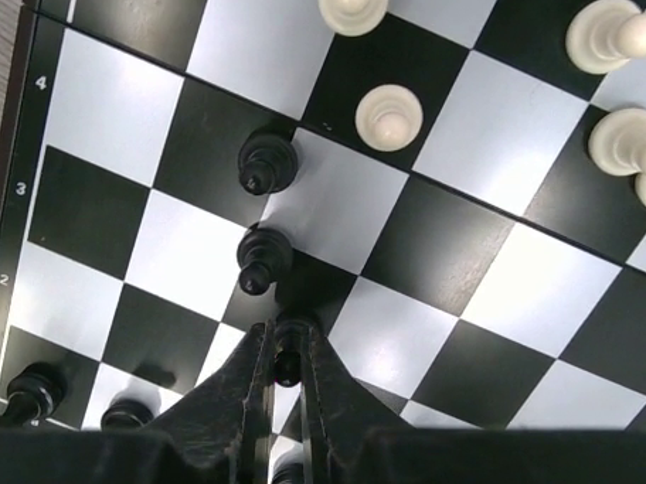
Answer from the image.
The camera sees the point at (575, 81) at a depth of 5 inches.
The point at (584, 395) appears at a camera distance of 7 inches.
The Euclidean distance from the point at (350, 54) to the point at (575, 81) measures 2 inches.
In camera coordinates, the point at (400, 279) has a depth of 6 inches.
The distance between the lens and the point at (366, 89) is 6 inches.
